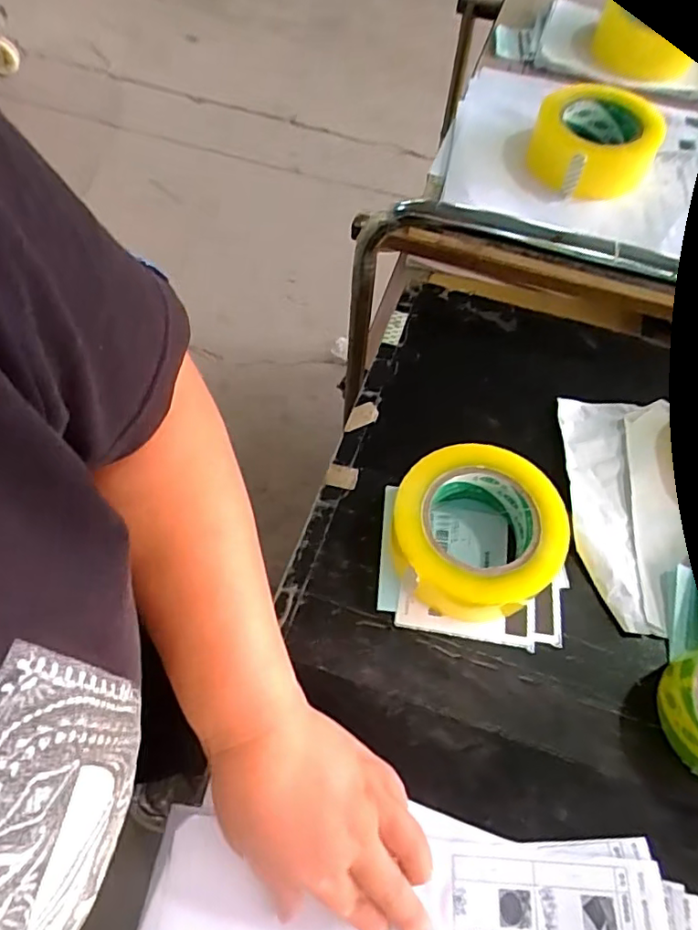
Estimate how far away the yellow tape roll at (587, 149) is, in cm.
63.6
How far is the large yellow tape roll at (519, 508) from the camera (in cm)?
44.7
